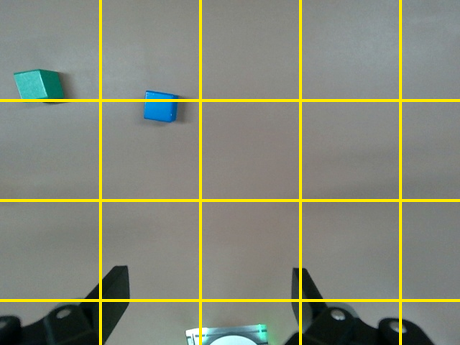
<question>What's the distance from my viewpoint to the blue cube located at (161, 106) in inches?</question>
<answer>19.3</answer>
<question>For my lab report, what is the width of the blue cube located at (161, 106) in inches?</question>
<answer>2.3</answer>
